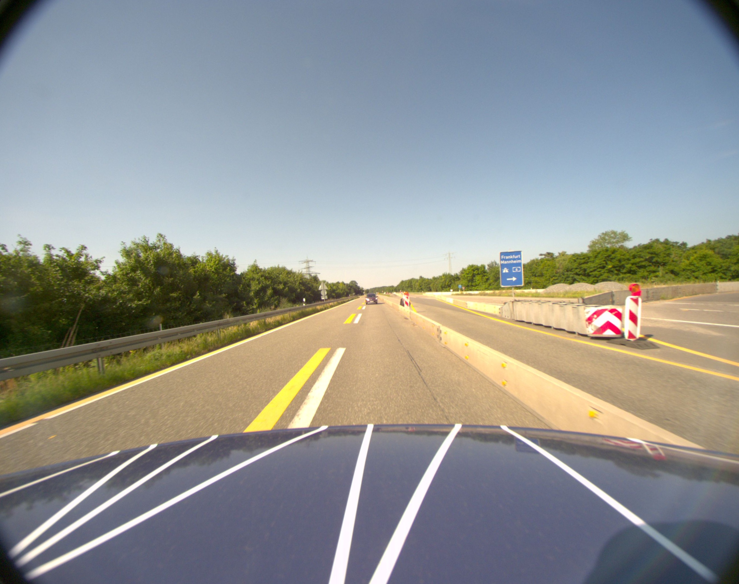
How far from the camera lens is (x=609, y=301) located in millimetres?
13251

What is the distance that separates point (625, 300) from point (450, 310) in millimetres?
9711

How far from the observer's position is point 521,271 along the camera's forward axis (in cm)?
1483

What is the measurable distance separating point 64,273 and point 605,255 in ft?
225

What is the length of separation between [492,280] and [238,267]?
66972 mm

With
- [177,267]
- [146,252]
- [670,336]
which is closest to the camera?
[670,336]

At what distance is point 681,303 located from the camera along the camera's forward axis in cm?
1581

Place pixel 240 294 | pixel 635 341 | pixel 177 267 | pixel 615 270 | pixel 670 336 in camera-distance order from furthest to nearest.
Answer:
pixel 615 270 > pixel 240 294 > pixel 177 267 > pixel 670 336 > pixel 635 341

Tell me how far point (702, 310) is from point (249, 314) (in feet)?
84.7

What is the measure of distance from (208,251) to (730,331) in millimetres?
29276

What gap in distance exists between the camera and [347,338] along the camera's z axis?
948 centimetres

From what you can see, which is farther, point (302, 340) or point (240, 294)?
point (240, 294)

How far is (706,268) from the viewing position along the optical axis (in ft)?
135

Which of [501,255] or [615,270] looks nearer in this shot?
[501,255]

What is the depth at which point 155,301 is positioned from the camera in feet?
40.0

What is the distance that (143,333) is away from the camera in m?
10.6

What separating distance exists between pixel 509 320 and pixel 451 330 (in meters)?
3.89

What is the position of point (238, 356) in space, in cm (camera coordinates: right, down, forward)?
(-373, 174, 730)

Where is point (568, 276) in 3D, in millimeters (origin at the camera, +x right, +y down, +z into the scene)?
(41097, -3810, 53886)

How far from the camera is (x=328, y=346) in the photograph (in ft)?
27.0

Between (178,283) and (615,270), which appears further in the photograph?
(615,270)

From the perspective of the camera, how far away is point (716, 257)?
48.5 metres

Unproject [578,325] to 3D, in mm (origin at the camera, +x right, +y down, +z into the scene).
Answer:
(6170, 899, 7718)
